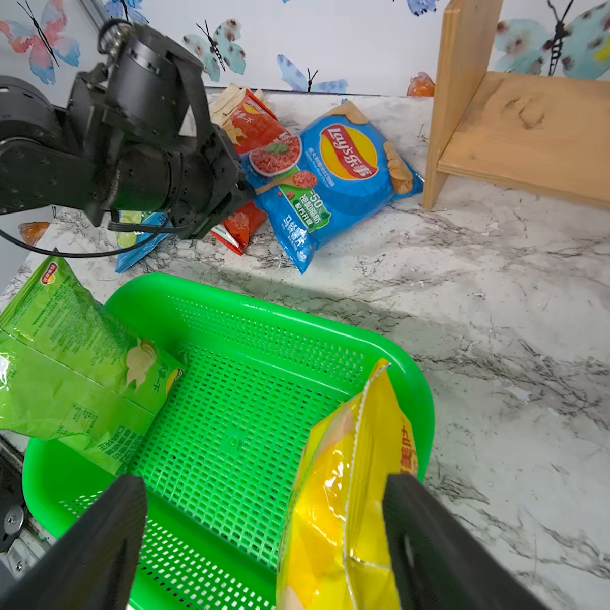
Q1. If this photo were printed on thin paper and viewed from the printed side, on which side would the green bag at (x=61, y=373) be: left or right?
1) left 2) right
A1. 1)

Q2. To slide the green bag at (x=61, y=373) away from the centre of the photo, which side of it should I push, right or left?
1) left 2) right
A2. 2)

